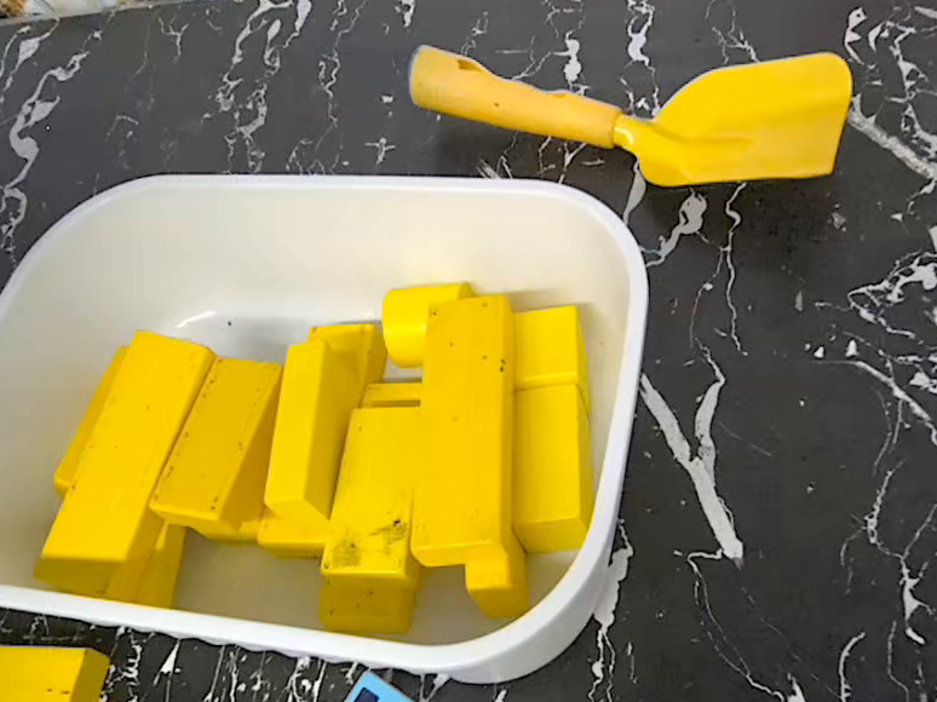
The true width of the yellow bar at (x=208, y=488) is three centimetres.
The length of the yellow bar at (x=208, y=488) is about six centimetres.
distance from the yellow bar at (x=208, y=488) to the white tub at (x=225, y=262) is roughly eleven centimetres
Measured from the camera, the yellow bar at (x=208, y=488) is twenty-eight centimetres away.
